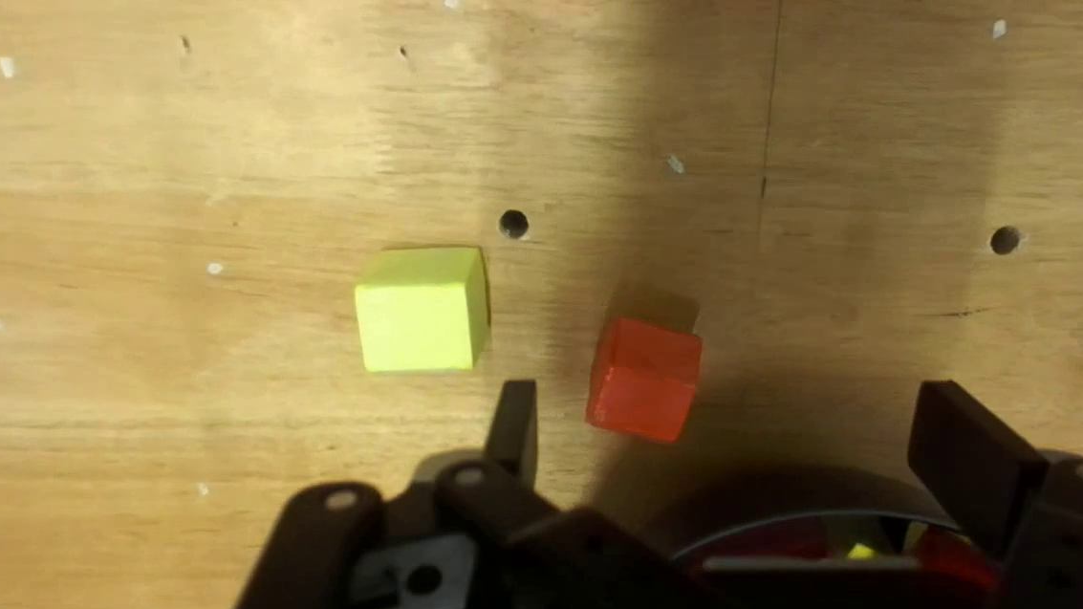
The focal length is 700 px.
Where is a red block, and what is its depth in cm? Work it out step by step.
Location: (647, 380)
Endpoints: (630, 435), (656, 326)
Size in the image = √((656 - 630)² + (435 - 326)²) = 112 px
True size ≈ 3.5 cm
Distance = focal length · true size / size in the image = 700 · 3.5 / 112 = 21.9 cm
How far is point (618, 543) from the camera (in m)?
0.09
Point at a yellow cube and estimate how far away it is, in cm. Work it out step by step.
Location: (417, 319)
Endpoints: (419, 248), (425, 371)
Size in the image = √((425 - 419)² + (371 - 248)²) = 123 px
True size ≈ 4.0 cm
Distance = focal length · true size / size in the image = 700 · 4.0 / 123 = 22.8 cm
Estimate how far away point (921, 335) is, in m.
0.24
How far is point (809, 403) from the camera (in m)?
0.25
